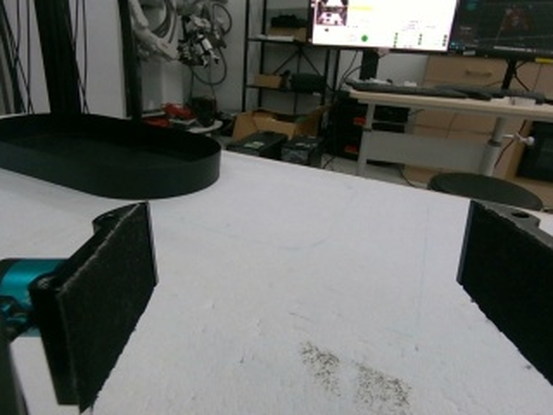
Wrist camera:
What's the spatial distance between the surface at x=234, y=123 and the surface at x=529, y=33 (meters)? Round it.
2.08 meters

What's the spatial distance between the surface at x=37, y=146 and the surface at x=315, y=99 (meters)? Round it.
2.89 meters

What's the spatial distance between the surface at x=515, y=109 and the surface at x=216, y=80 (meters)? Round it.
2.63 meters

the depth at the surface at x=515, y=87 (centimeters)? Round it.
203 centimeters

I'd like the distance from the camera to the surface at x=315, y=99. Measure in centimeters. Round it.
315 centimeters

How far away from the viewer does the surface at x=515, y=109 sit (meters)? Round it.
1.30 meters

